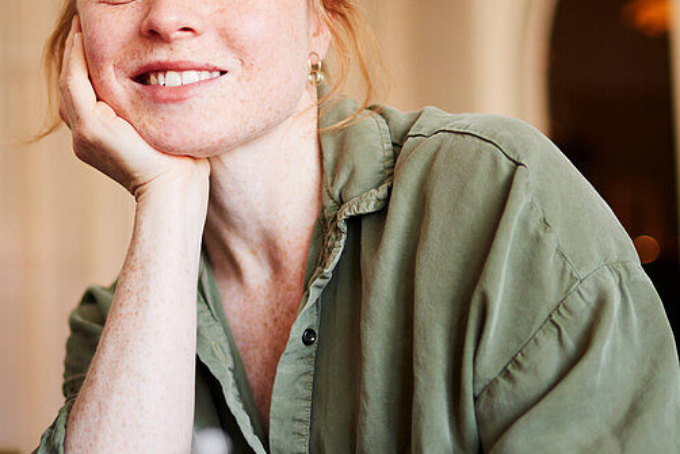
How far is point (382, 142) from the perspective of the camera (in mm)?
1076

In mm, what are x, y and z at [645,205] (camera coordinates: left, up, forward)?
(-1432, 101, 5547)

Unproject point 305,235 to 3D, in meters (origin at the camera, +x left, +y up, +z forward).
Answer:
(0.03, -0.01, 1.10)

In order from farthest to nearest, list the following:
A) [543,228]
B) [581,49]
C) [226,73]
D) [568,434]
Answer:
1. [581,49]
2. [226,73]
3. [543,228]
4. [568,434]

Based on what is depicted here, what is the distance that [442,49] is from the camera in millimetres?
4405

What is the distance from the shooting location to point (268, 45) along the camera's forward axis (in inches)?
40.9

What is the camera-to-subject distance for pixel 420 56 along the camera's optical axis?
14.4 feet

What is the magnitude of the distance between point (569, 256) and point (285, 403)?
0.98 ft

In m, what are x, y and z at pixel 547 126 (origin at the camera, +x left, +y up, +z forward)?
(-0.74, 0.36, 4.20)

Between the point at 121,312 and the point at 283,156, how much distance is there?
228 millimetres

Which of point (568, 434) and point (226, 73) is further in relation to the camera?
point (226, 73)

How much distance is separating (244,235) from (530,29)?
10.3ft

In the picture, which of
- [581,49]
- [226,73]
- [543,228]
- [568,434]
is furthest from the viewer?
[581,49]

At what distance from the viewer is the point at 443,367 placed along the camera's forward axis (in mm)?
863

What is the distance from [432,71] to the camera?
439cm

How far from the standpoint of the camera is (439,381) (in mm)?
859

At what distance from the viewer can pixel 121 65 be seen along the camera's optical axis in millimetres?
1056

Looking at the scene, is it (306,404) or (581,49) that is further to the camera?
(581,49)

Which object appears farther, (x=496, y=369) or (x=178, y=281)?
(x=178, y=281)

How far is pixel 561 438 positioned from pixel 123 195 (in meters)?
3.18

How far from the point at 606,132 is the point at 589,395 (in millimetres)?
5443

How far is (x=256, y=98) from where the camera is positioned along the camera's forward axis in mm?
1035
